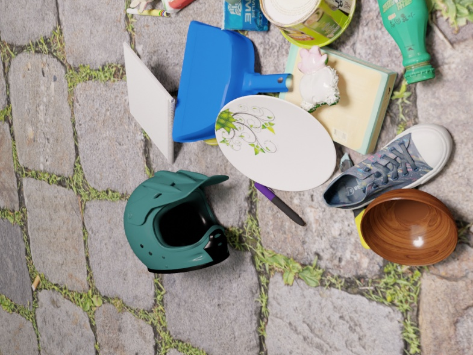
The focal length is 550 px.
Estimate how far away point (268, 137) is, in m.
0.986
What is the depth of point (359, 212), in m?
0.957
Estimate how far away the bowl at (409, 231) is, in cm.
87.3
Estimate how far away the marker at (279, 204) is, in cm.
108.2
